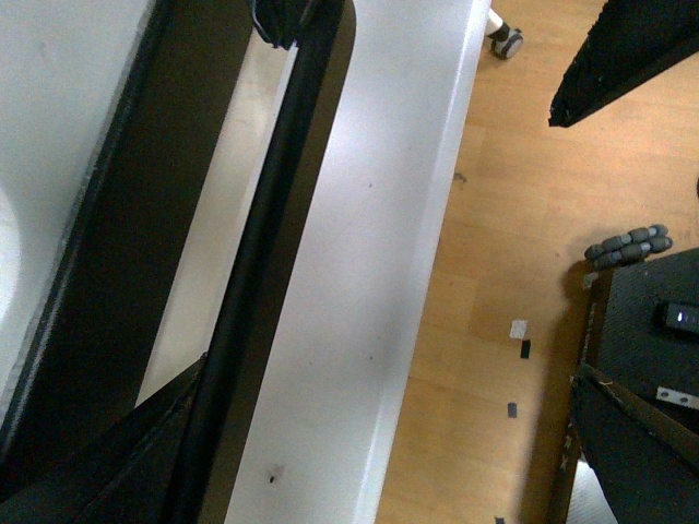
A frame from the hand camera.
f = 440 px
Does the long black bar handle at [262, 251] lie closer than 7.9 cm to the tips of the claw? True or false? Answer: true
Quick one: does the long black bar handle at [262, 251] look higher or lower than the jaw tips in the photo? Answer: higher
